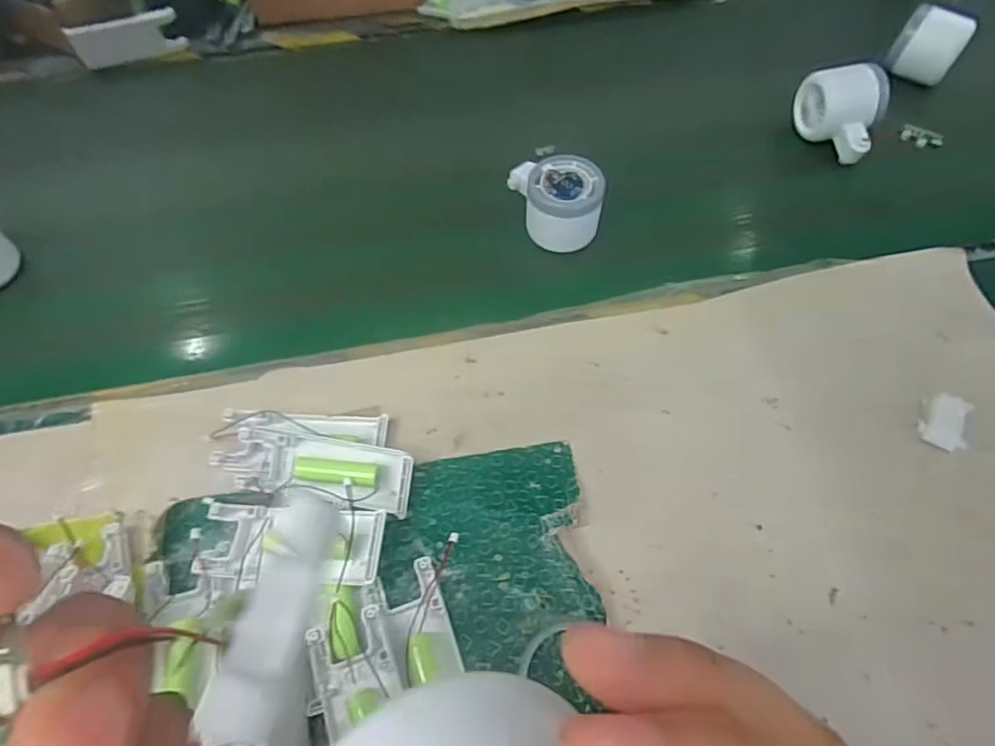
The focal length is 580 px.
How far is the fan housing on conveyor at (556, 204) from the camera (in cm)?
46.2
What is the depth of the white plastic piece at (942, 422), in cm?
37.1
